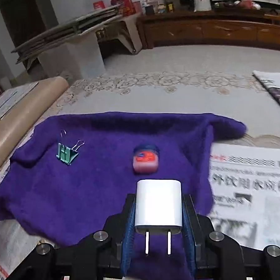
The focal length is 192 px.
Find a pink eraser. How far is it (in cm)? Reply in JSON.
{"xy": [145, 161], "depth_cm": 24.5}
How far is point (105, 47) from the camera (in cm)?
202.2
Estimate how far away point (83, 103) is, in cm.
44.1
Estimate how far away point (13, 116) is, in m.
0.412
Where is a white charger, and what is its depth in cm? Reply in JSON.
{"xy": [159, 206], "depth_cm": 10.1}
